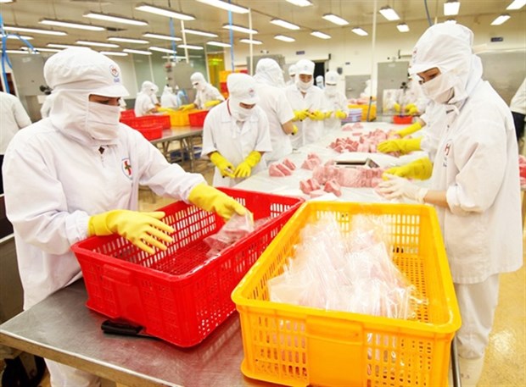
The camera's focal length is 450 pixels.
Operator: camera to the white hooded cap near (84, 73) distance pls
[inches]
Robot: 53.9 inches
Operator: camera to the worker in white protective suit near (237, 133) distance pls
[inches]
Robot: 115.0 inches
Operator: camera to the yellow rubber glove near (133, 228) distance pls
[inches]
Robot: 50.2 inches
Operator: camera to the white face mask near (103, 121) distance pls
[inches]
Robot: 57.5 inches
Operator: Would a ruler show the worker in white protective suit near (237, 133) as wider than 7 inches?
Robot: Yes
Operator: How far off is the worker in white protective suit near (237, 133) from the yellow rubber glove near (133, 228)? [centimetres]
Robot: 172.9 centimetres
